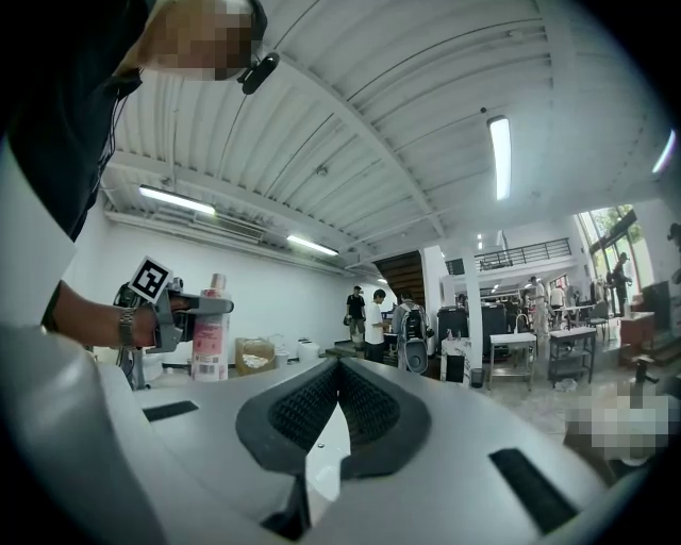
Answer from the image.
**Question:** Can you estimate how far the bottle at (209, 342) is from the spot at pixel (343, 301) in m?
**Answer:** 5.04 metres

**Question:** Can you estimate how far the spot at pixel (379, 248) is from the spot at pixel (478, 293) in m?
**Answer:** 2.37 metres

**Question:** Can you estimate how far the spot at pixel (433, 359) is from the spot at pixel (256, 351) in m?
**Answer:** 3.30 metres

